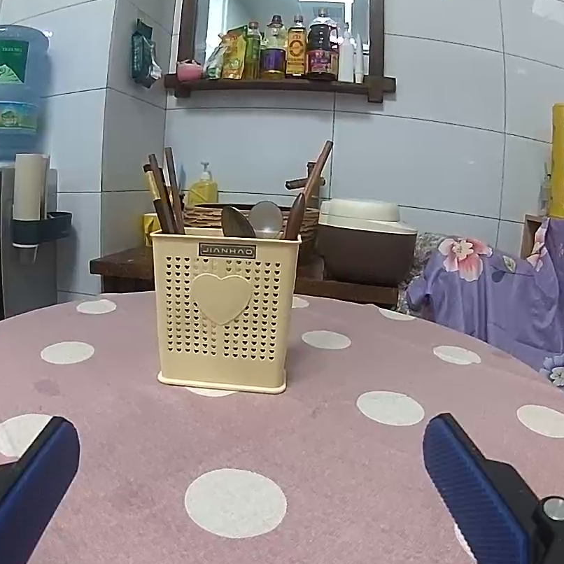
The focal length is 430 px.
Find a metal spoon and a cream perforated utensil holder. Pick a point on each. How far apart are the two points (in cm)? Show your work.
Metal spoon: pixel (264, 215), depth ≈ 44.6 cm
Cream perforated utensil holder: pixel (225, 291), depth ≈ 40.7 cm
Offset across the image ≈ 8.8 cm
Depth offset = 44.6 - 40.7 = 3.9 cm
Total distance = √(offset across the image² + depth offset²) = √(8.8² + 3.9²) = 9.6 cm
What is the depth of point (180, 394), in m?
0.419
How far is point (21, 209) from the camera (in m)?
0.950
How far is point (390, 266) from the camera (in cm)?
93.6
